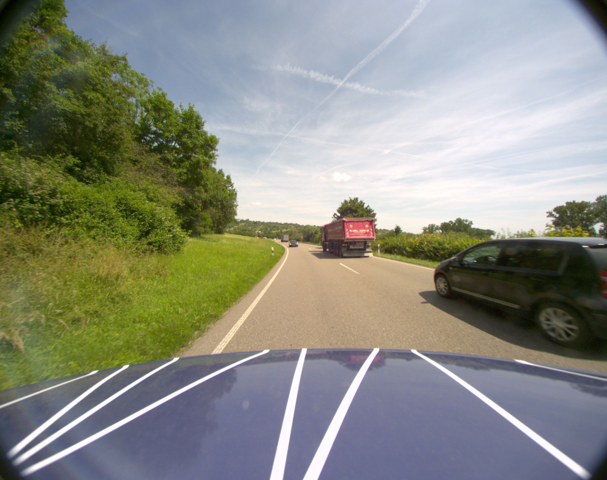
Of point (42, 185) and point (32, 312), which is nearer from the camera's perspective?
point (32, 312)

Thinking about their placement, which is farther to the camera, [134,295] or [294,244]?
[294,244]

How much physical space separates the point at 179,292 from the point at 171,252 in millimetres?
5082

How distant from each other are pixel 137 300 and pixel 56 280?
55.7 inches

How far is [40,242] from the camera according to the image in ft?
16.2

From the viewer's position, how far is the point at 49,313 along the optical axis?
355 centimetres

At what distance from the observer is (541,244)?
7826 mm

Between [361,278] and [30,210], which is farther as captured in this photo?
[361,278]

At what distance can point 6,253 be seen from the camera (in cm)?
440

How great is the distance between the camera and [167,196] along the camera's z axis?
13.7m

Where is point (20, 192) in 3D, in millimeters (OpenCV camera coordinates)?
(-6711, -1172, 5034)

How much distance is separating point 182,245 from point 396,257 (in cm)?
1442

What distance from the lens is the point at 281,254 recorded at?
22.3 metres

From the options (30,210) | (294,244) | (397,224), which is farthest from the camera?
(397,224)

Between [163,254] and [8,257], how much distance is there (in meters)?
5.32

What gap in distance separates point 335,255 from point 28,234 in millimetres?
18078

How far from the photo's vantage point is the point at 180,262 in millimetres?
9361

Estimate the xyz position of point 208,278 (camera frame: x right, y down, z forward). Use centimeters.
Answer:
(-397, 147, 880)

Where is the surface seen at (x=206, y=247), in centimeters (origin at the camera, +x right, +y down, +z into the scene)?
(-913, 43, 1978)

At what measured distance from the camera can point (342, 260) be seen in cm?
1635

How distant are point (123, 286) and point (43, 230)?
2.07 meters

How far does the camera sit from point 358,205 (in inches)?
1289

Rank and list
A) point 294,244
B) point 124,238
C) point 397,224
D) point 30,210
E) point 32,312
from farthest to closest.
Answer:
point 397,224 > point 294,244 > point 124,238 > point 30,210 > point 32,312
